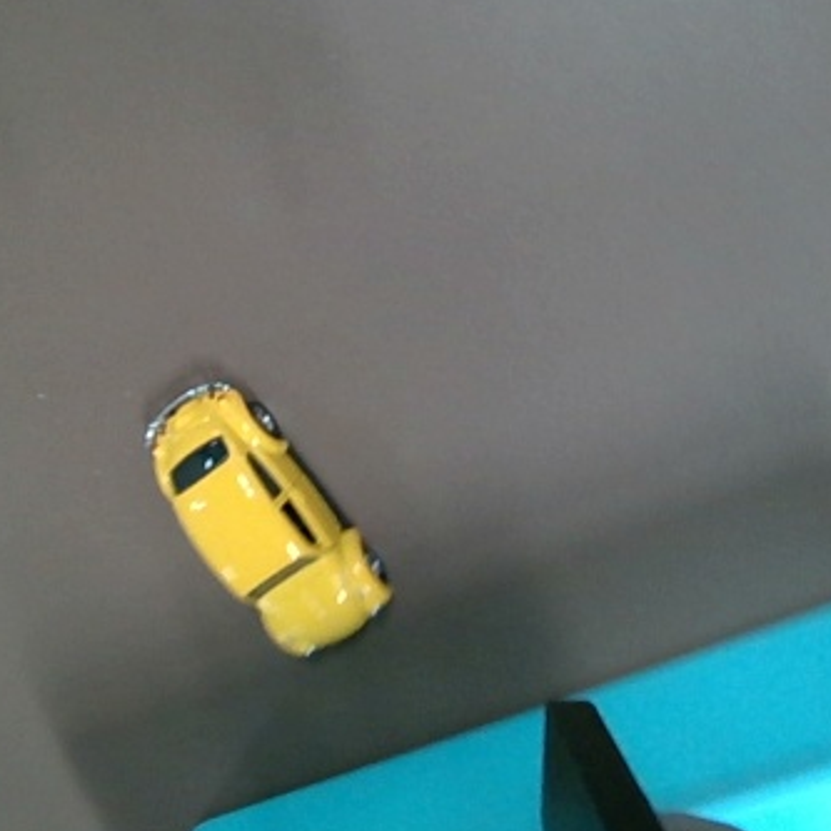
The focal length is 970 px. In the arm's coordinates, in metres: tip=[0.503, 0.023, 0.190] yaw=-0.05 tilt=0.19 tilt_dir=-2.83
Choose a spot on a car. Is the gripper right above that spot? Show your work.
Car: pixel (268, 517)
Going straight down, the gripper lands at: (393, 430)
Gap right in the image: about -0.041 m
Gap up in the image: about -0.025 m
Image right, in the arm's axes = (cos(yaw), sin(yaw)) = (cos(-0.05), sin(-0.05)) = (0.999, -0.050)
Image up, in the arm's axes = (-sin(yaw), cos(yaw)) = (0.050, 0.999)
Move = gap right * image right + gap up * image up = -0.041 * (0.999, -0.050) + (-0.025) * (0.050, 0.999) = (-0.042, -0.023) m
New position = tip + move = (0.503, 0.023) + (-0.042, -0.023) = (0.461, 0.000) m
Length of the move = sqrt((-0.042)^2 + (-0.023)^2) = 0.048 m
Lined up (within 0.02 m)? 0.048 >= 0.02, so no
